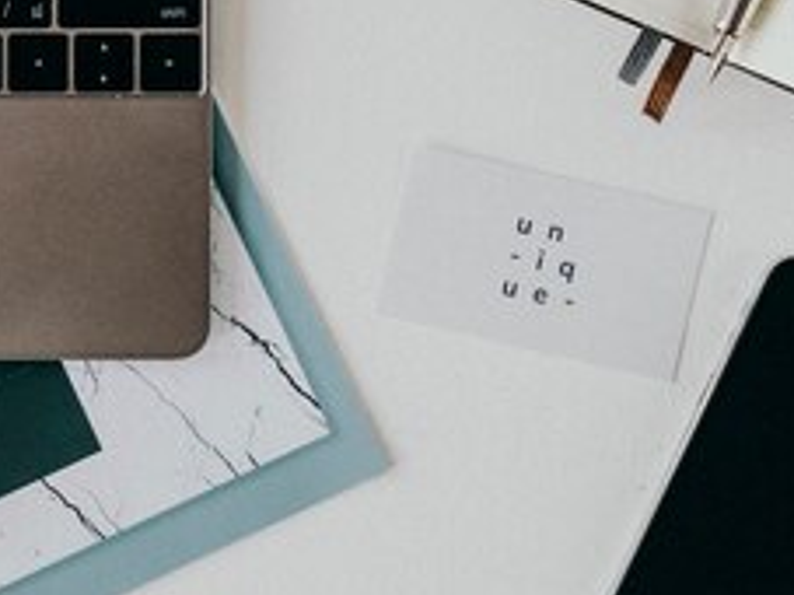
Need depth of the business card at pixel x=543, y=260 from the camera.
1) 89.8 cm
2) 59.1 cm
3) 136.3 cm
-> 1
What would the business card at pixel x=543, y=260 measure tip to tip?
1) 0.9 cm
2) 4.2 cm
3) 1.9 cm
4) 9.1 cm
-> 4
